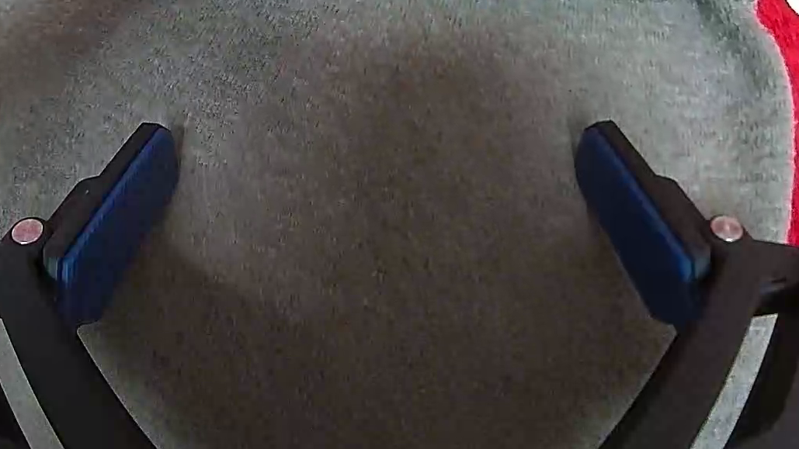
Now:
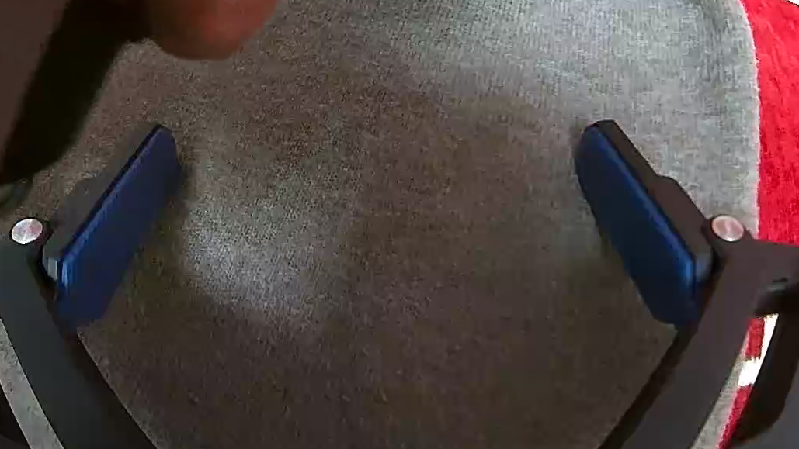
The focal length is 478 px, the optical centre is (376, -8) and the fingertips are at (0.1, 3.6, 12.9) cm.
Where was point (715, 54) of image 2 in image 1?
[754, 114]
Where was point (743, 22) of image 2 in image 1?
[783, 76]
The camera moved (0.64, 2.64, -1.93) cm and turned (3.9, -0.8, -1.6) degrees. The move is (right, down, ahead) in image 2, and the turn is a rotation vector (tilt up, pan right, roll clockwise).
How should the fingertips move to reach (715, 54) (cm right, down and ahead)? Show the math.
Match in image 1: (754, 114)
Lens distortion: too large to triangulate
Depth by eye ≈ 11.8 cm
Right of the camera ≈ 10.3 cm
Down from the camera ≈ 1.9 cm
From the fingertips = (right, down, depth) - fingertips = (10.3, 1.9, 11.8) - (0.1, 3.6, 12.9) = (10.2, -1.7, -1.1) cm
Between the fingers? no
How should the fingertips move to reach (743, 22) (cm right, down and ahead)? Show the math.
Match in image 1: (783, 76)
Lens distortion: too large to triangulate
Depth by eye ≈ 11.7 cm
Right of the camera ≈ 11.5 cm
Down from the camera ≈ 0.9 cm
From the fingertips = (right, down, depth) - fingertips = (11.5, 0.9, 11.7) - (0.1, 3.6, 12.9) = (11.4, -2.7, -1.2) cm
Between the fingers? no
